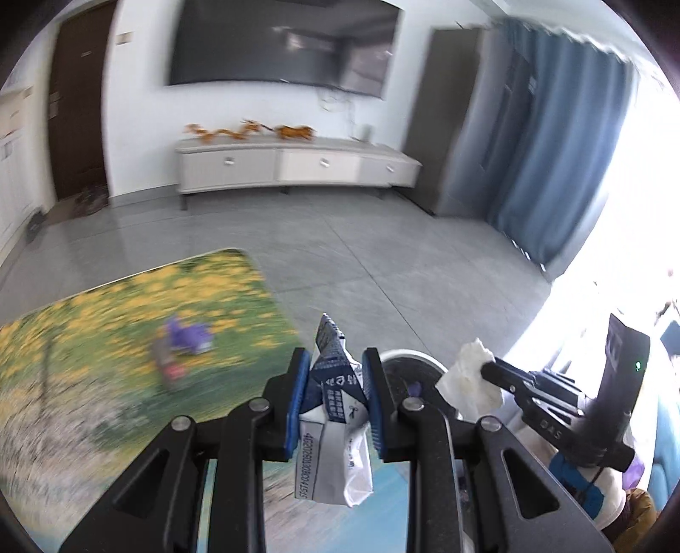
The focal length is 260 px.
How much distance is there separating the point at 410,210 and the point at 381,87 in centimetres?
105.4

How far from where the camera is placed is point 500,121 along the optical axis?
1.52 m

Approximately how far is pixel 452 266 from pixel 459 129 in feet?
3.48

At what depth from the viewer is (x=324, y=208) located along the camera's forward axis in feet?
5.60

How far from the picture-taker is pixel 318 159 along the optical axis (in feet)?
5.23

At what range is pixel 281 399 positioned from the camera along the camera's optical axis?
0.08m

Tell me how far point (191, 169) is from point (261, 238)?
640 mm

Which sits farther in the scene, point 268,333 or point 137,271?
point 137,271

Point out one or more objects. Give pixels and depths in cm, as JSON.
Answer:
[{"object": "white TV cabinet", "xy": [297, 166], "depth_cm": 156.6}, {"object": "blurred purple wrapper", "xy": [186, 335], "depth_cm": 25.1}, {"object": "yellow-flower cover", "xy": [127, 340], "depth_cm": 25.6}]

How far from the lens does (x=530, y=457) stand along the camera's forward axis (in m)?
0.04

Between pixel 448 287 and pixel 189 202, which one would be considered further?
pixel 189 202

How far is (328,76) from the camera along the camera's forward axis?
139.6cm

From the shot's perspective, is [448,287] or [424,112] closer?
[448,287]

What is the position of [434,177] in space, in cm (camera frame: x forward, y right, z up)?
(187.7, 79.0, 88.2)

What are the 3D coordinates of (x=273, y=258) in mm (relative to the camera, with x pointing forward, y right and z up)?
(1191, -293, 131)

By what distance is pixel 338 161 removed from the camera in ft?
5.45

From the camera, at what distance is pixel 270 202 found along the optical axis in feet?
5.38

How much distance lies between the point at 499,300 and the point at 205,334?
1.51 m
